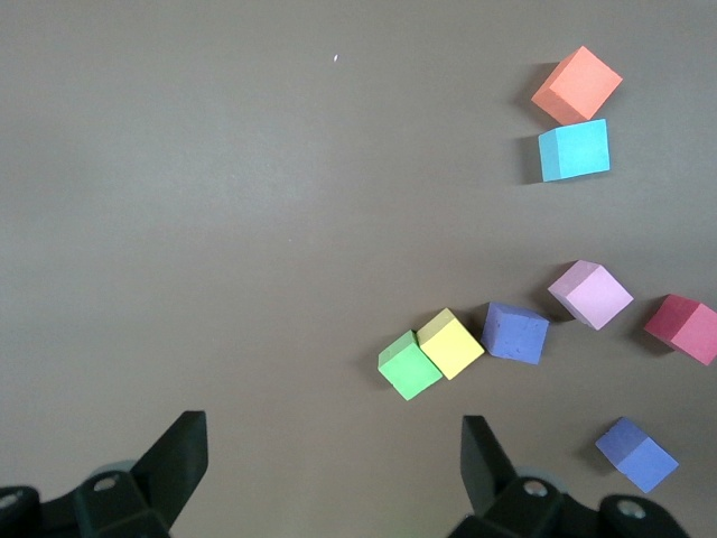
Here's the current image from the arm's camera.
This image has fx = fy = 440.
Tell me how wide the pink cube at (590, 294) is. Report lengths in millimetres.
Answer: about 80 mm
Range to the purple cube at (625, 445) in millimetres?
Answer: about 587 mm
